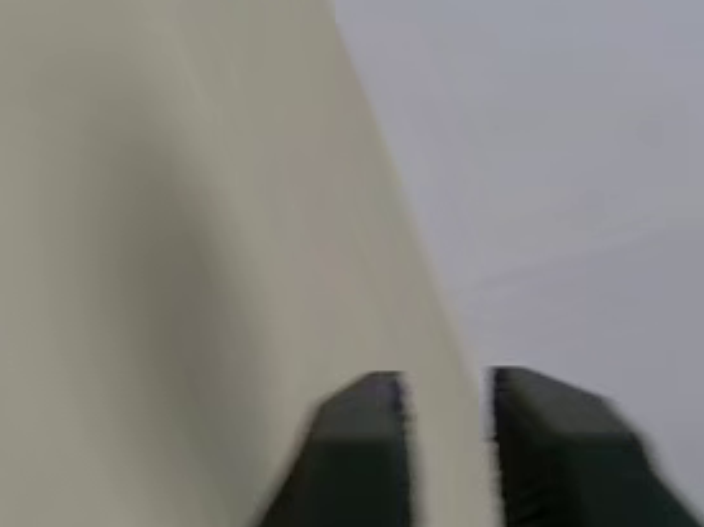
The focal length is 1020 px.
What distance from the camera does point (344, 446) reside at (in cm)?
7.9

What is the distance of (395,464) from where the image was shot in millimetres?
76

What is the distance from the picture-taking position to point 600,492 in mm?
73

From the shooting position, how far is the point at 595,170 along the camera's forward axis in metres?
0.715

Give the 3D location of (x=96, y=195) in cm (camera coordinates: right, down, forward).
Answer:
(-6.2, -1.6, 24.6)

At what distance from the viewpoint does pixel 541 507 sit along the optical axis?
0.078m

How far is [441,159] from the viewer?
0.698 meters

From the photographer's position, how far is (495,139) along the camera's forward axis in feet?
2.286

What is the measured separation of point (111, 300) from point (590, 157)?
52.7 centimetres

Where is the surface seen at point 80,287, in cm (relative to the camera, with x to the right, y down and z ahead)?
(-6.0, 0.6, 22.6)

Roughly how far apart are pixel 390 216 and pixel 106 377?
38.6 cm

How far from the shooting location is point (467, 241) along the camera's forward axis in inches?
28.77

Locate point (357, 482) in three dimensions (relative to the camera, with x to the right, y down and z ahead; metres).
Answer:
(0.000, 0.016, 0.074)

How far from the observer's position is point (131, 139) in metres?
0.275
